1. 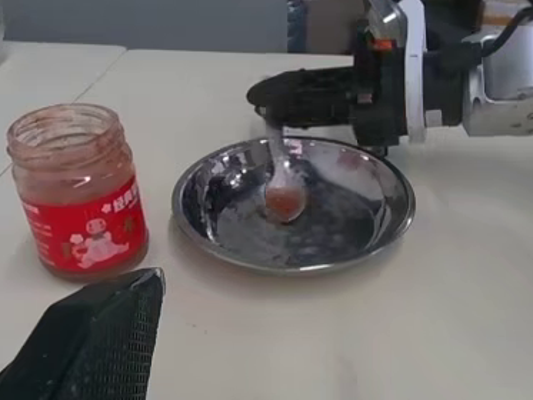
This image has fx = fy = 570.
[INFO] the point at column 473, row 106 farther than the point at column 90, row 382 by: 26 cm
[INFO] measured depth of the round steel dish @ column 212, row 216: 34 cm
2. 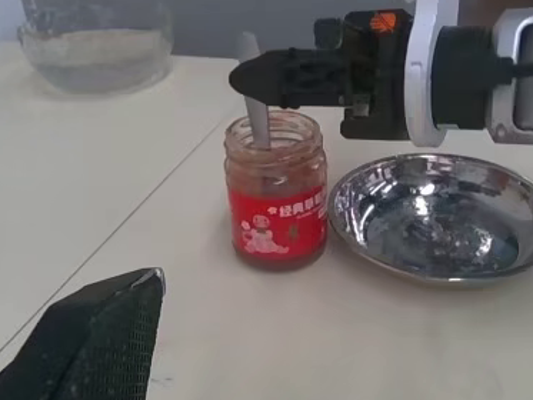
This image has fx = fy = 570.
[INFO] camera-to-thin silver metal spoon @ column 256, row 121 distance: 30 cm
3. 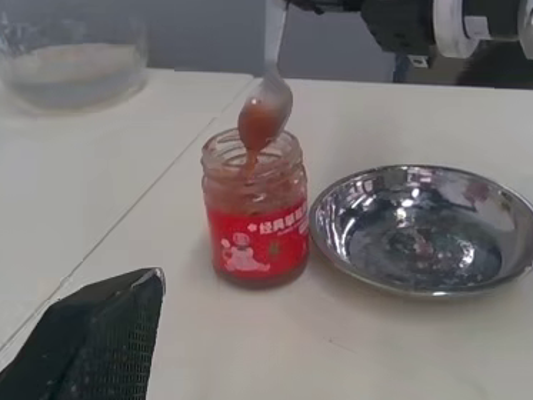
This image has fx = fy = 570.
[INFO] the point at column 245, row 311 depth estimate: 31 cm
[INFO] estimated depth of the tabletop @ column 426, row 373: 26 cm
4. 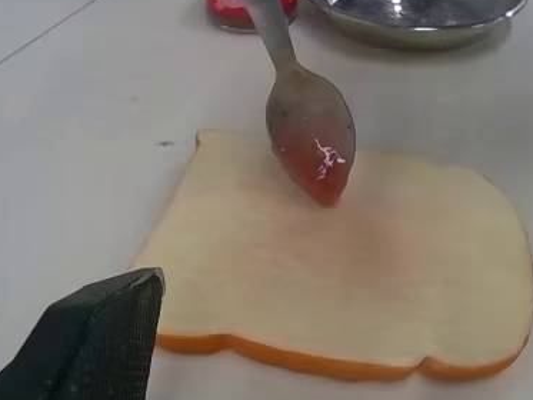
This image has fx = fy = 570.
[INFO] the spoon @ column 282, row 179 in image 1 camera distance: 37 cm
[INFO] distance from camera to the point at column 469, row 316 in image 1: 28 cm
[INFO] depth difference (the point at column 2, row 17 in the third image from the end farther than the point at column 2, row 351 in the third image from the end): 51 cm
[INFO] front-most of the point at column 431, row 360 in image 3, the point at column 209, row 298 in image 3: the point at column 431, row 360 in image 3
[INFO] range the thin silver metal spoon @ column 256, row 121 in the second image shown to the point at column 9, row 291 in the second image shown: 18 cm
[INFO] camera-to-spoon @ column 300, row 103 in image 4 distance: 20 cm
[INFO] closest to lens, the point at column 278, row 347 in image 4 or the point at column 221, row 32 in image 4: the point at column 278, row 347 in image 4
